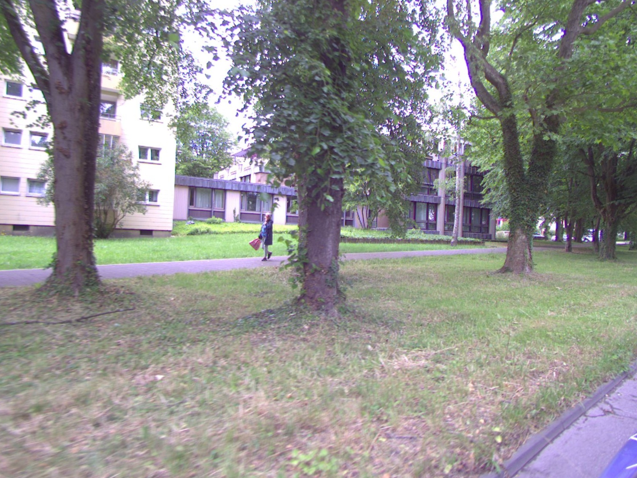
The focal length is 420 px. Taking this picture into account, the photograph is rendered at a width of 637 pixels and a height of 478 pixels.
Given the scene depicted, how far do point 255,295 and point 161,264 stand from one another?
5.67 metres

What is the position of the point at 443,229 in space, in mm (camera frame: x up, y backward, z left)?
(865, -40107, -11684)

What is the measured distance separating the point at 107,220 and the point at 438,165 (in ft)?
94.0

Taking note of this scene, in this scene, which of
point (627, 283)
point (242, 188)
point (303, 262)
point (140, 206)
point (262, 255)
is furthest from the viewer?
point (242, 188)

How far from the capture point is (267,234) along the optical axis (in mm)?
15321

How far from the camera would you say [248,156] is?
6134 millimetres

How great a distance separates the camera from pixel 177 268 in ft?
39.5

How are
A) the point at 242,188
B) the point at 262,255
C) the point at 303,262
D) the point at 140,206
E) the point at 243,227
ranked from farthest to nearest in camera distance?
the point at 242,188
the point at 243,227
the point at 140,206
the point at 262,255
the point at 303,262

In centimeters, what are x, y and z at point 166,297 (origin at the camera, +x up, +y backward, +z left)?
(-103, -770, 279)

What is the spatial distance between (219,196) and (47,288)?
28.2 metres

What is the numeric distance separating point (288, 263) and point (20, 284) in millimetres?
6028

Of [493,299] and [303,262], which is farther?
[493,299]

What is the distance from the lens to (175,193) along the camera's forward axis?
107 ft

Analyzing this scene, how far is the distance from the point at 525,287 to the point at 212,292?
718cm

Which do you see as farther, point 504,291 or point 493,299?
point 504,291

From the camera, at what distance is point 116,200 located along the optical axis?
25.7 meters

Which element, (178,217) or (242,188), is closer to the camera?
(178,217)

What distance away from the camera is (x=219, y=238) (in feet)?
86.0

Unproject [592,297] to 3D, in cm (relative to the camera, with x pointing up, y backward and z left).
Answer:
(-117, -904, -569)

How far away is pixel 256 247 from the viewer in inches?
623

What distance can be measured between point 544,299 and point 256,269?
709cm

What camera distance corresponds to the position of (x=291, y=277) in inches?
244

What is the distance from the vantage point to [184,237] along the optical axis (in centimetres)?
2623
